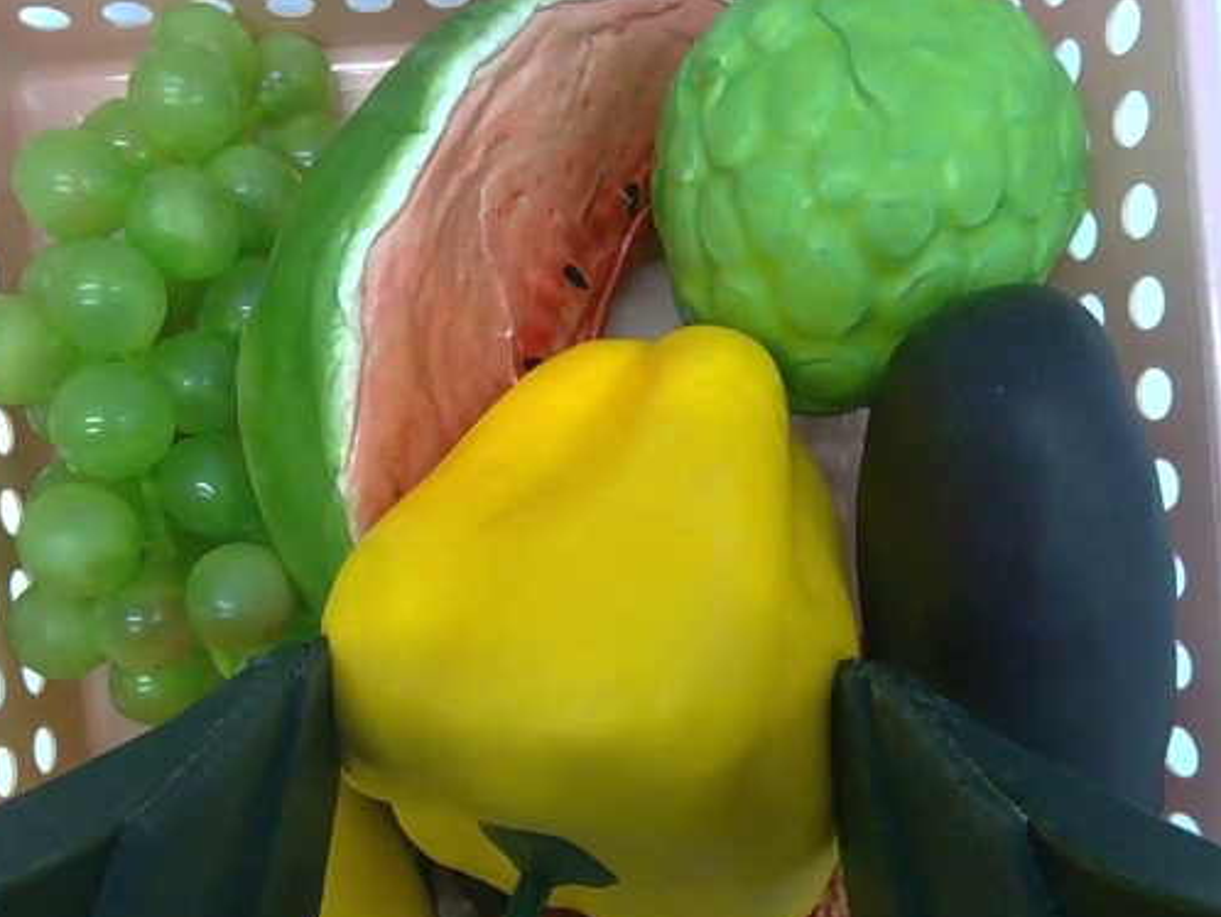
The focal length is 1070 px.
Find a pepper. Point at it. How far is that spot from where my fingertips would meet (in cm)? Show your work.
Where the fingertips would meet: at (585, 671), depth ~ 14.9 cm
Pepper: at (589, 628), depth ~ 11.9 cm
Forward = object depth - fingertip depth = 11.9 - 14.9 = -3.0 cm
Right of the fingertips ~ 0.1 cm
Down from the fingertips ~ -0.8 cm
Distance = sqrt(forward**2 + right**2 + down**2) = sqrt((-3.0)**2 + 0.1**2 + (-0.8)**2) = 3.1 cm
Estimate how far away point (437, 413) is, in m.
0.168
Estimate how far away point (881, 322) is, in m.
0.164
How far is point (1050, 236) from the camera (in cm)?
16.8
